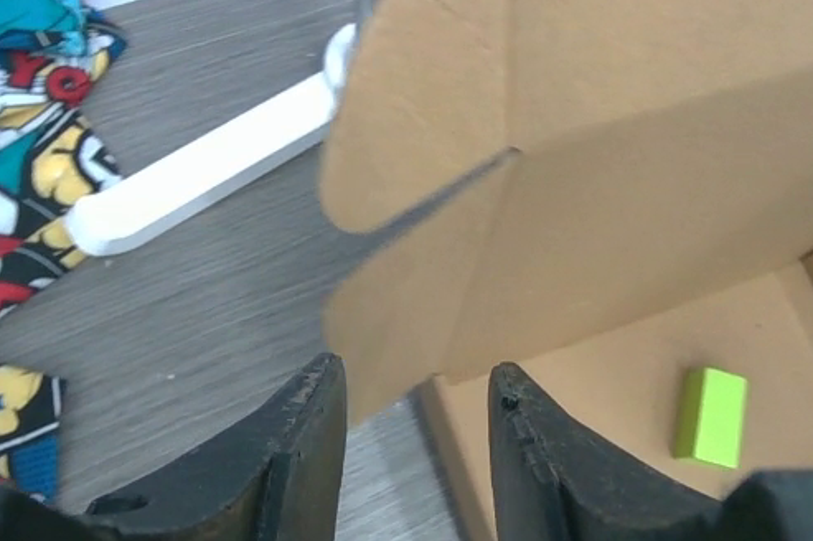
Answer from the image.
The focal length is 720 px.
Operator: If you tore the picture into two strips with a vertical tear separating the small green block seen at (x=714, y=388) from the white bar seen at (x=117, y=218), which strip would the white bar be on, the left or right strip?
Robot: left
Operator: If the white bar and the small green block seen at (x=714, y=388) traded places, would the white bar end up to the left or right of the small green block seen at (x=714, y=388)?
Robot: right
